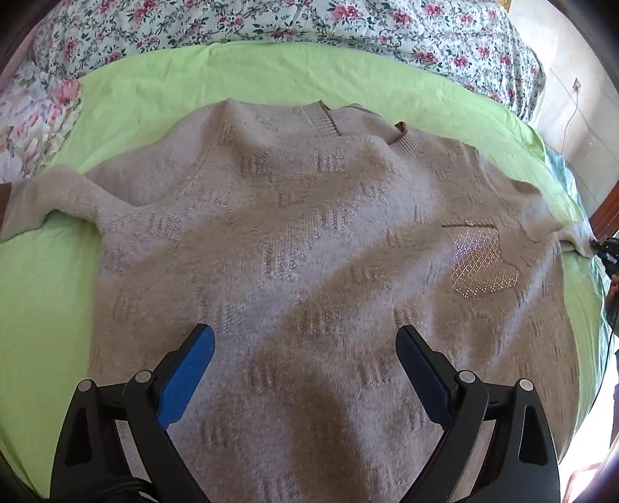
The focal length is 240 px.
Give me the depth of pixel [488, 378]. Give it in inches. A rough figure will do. About 5 in.
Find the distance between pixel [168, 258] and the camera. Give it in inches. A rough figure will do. I'd estimate 6 in.
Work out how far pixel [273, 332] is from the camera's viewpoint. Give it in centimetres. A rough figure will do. It's roughly 14 cm from the lens.
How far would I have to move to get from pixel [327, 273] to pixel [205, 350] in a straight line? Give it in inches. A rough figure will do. roughly 4 in
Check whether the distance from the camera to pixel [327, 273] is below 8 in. Yes
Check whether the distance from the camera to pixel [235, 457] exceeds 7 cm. Yes
